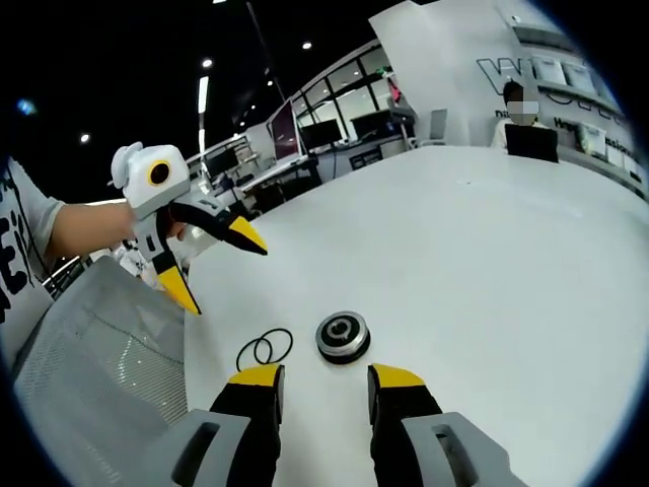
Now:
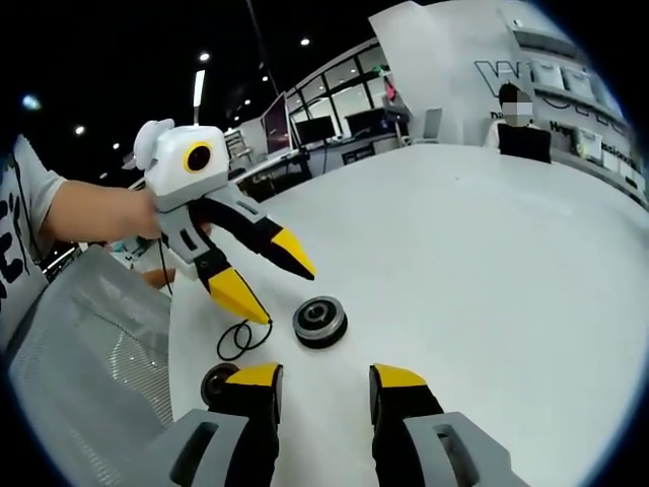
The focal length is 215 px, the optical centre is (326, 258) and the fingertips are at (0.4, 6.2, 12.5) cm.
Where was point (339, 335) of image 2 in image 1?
[362, 351]
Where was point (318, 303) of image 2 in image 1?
[341, 319]
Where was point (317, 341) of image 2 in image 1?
[341, 357]
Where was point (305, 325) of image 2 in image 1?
[329, 341]
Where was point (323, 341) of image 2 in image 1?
[347, 357]
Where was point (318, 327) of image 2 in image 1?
[342, 343]
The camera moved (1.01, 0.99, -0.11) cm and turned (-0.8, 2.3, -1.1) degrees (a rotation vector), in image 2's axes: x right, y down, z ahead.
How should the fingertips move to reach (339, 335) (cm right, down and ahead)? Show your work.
In image 1: (362, 351)
Lens distortion: too large to triangulate
Estimated depth ~ 15.4 cm
Right of the camera ~ 0.9 cm
Down from the camera ~ 5.8 cm
From the fingertips = (right, down, depth) - fingertips = (0.9, 5.8, 15.4) - (0.4, 6.2, 12.5) = (0.5, -0.4, 2.9) cm
Would closing now pinch that exact spot? no
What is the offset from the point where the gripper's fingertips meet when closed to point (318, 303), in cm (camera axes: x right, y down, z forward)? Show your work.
In image 1: (341, 319)
Lens distortion: small
Without the rotation = (341, 319) rotated by (0.8, -2.3, 1.1) degrees = (331, 316)
Parallax in x = 331 - 318 = 13 px
Pixels from centre = 331 - 326 = 5 px
Depth = (focal length * move right - pixels from centre * move ahead) / parallax = (215 * 1.01 - 5 * (-0.11)) / 13 = (217.15 - (-0.55)) / 13 = 217.7 / 13 = 16.7 cm
Right of the camera = (x - centre x) * depth / focal length = (318 - 326) * 16.7 / 215 = -0.6 cm
Down from the camera = (y - centre y) * depth / focal length = (303 - 258) * 16.7 / 215 = 3.5 cm
From the fingertips = (right, down, depth) - fingertips = (-0.6, 3.5, 16.7) - (0.4, 6.2, 12.5) = (-1.0, -2.7, 4.2) cm
Would closing now pinch that exact spot? no
